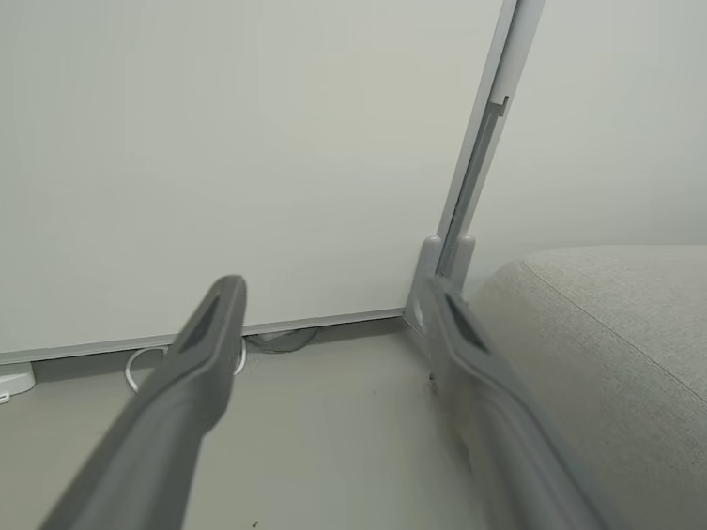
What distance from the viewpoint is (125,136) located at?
1.853ft

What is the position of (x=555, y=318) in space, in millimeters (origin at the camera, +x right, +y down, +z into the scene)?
(228, 60, 519)

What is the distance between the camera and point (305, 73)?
0.617 metres

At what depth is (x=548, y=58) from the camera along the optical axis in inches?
29.98

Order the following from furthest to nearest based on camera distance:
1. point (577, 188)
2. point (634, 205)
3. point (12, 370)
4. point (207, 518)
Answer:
point (634, 205)
point (577, 188)
point (12, 370)
point (207, 518)

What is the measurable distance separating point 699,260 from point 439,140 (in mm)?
411

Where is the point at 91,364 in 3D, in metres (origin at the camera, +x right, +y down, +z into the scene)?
(-0.435, 0.166, 0.755)

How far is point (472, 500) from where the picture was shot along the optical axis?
65.3cm

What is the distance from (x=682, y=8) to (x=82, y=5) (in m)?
0.977

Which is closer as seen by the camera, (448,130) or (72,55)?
(72,55)

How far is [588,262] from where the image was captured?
0.582 metres

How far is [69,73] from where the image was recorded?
50.9 cm

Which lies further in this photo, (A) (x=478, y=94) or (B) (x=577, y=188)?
(B) (x=577, y=188)

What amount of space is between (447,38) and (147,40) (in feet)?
1.368

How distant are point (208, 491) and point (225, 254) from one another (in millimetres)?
330

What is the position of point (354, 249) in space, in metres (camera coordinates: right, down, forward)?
(0.003, -0.028, 0.800)

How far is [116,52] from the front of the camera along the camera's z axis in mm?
517

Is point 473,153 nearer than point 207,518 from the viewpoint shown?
No

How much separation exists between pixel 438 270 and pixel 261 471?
0.484m

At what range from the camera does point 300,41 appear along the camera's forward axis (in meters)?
0.595

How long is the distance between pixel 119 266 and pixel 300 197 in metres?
0.280

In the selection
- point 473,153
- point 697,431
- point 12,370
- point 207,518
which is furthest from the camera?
point 473,153

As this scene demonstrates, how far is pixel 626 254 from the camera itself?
618 millimetres
